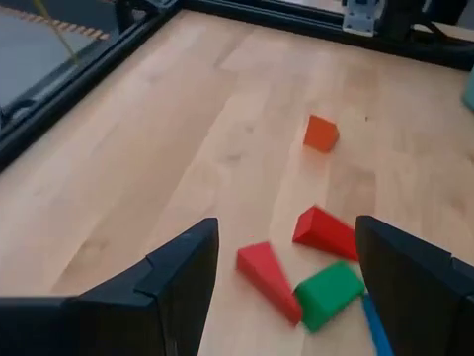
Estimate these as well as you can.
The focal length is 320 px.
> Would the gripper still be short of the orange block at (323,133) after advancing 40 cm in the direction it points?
No.
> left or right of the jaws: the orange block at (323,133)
That's right.
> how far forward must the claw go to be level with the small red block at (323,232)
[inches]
Roughly 5.5 in ahead of the tips.
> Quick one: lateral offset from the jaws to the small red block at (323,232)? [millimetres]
For the small red block at (323,232): 45 mm to the right.
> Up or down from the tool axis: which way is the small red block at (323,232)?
To aim directly at the small red block at (323,232), the end effector must shift, in its own frame, down.
